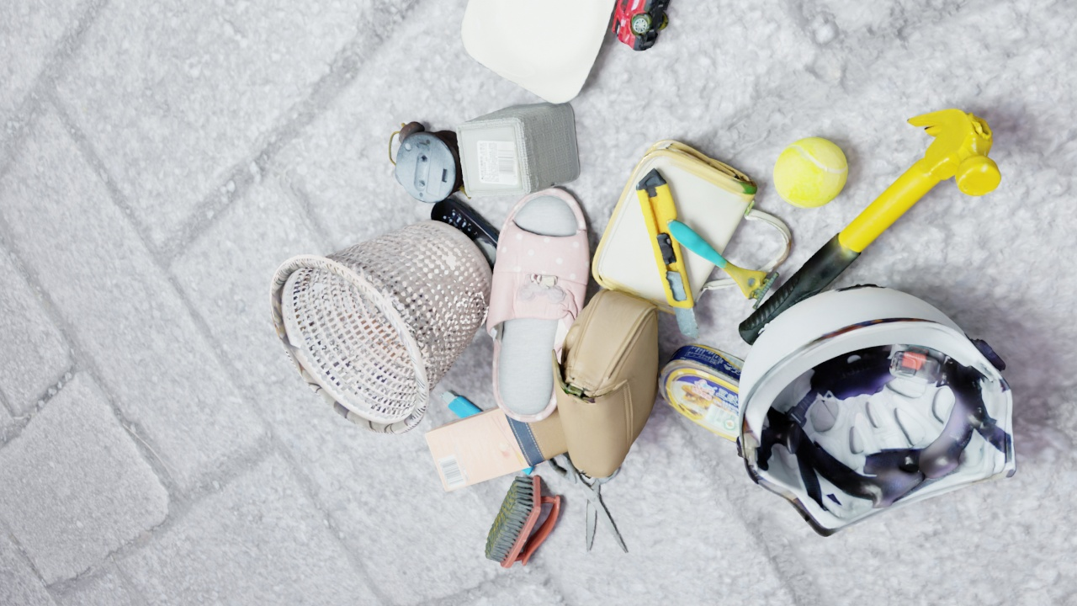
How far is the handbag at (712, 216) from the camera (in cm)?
80.1
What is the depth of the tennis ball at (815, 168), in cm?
71.9
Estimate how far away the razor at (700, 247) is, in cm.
76.2
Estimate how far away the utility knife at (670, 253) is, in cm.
77.7
